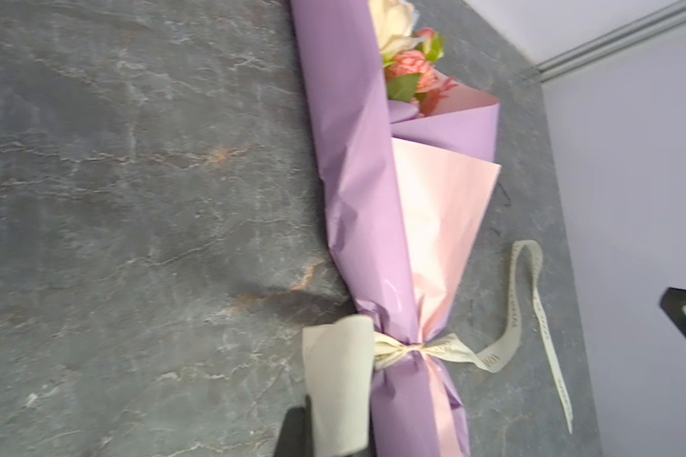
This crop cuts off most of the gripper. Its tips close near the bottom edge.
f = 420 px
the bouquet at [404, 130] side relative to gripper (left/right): Right
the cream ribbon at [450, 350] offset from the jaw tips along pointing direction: 198 millimeters
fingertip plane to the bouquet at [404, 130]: 263 millimeters
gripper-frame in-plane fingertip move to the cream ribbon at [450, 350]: Right: 127 millimeters, then down: 182 millimeters
